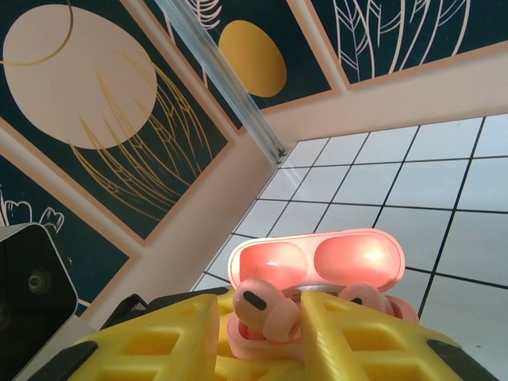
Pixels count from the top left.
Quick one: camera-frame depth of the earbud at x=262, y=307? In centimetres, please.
9.3
